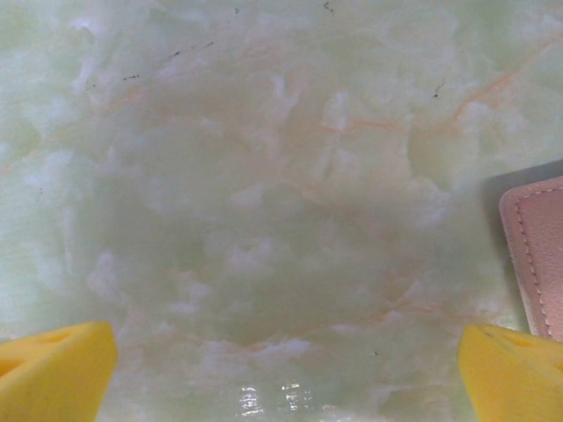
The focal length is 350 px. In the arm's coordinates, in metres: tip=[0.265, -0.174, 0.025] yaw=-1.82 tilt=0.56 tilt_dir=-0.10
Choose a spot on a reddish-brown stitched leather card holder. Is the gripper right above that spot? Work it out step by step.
Reddish-brown stitched leather card holder: pixel (530, 207)
Where the gripper would land: (289, 307)
Gap right in the picture: about 0.071 m
Gap up in the picture: about 0.032 m
Picture right, in the arm's axes = (cos(yaw), sin(yaw)) = (cos(-1.82), sin(-1.82)) = (-0.247, -0.969)
Picture up, in the arm's axes = (-sin(yaw), cos(yaw)) = (0.969, -0.247)
Move = gap right * picture right + gap up * picture up = 0.071 * (-0.247, -0.969) + 0.032 * (0.969, -0.247) = (0.013, -0.077) m
New position = tip + move = (0.265, -0.174) + (0.013, -0.077) = (0.278, -0.251) m
Distance to move = sqrt(0.013^2 + (-0.077)^2) = 0.078 m
Lined up (within 0.02 m)? 0.078 >= 0.02, so no
